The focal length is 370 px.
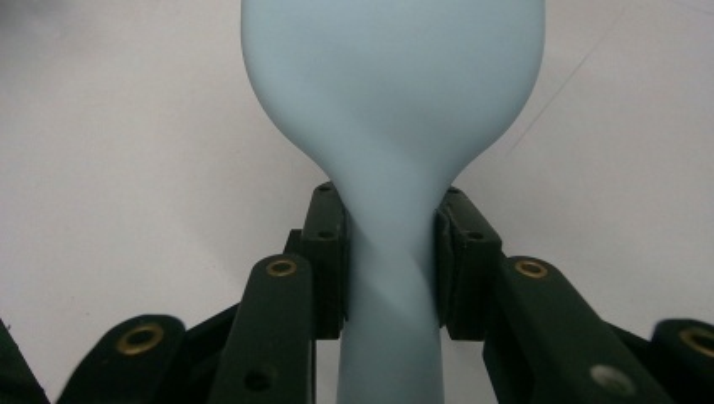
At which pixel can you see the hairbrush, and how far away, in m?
(389, 253), 0.079 m

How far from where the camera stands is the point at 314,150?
77mm

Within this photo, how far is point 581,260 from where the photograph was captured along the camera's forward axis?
148 mm

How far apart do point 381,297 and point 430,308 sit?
1.1cm

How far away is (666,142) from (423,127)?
0.516 ft

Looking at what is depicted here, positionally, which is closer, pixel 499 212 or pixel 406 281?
pixel 406 281

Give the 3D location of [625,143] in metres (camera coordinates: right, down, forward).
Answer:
(0.123, -0.026, 0.166)

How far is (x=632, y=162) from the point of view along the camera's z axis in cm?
16.2

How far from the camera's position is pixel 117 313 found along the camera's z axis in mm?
162

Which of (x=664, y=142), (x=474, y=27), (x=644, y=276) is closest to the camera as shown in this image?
(x=474, y=27)

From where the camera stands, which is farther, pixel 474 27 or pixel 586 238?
pixel 586 238

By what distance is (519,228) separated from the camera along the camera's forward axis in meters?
0.156

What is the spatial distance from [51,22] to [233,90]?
0.164 m

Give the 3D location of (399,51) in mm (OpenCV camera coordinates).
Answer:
(8, -27, 66)

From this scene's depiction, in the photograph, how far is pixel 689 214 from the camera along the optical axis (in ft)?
0.493

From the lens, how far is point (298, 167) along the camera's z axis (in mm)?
182

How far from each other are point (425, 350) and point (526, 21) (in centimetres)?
7.0

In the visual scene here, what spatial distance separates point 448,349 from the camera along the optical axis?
0.140 metres
